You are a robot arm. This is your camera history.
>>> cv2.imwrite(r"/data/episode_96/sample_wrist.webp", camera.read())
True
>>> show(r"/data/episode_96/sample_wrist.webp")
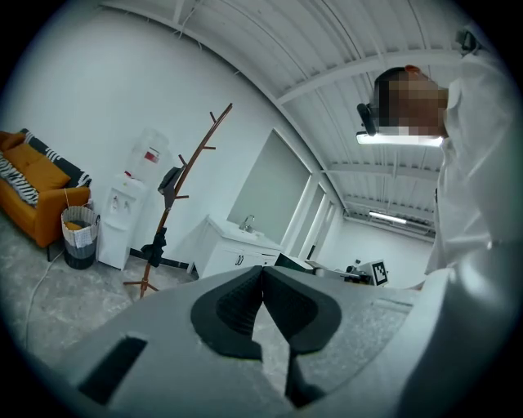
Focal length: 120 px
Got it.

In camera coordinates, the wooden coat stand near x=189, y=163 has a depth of 0.74 meters.
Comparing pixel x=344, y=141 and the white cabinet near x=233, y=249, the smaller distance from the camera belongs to the white cabinet near x=233, y=249.
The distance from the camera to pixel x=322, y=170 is 2.88 meters.
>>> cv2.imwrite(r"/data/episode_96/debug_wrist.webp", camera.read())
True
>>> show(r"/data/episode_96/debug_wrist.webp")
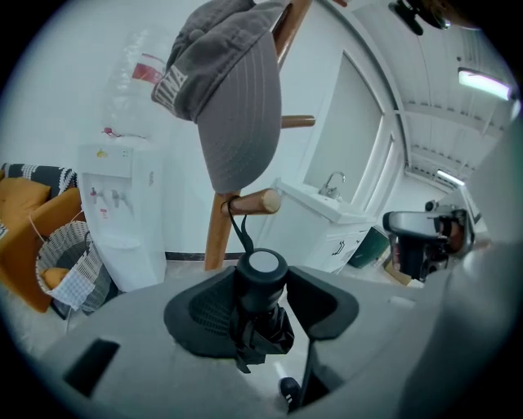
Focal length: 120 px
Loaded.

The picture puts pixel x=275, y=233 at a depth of 0.92 meters.
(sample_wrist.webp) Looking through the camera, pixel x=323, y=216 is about 3.49 meters away.
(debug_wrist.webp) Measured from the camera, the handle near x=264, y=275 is 0.09 meters away.
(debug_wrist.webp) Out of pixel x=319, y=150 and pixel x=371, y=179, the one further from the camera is pixel x=371, y=179.
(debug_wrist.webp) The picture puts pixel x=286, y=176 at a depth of 0.91 meters.
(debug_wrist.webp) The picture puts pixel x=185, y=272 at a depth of 0.82 meters.
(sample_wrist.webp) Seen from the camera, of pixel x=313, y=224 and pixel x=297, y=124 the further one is pixel x=313, y=224.
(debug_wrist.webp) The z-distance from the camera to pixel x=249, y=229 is 0.99 meters.
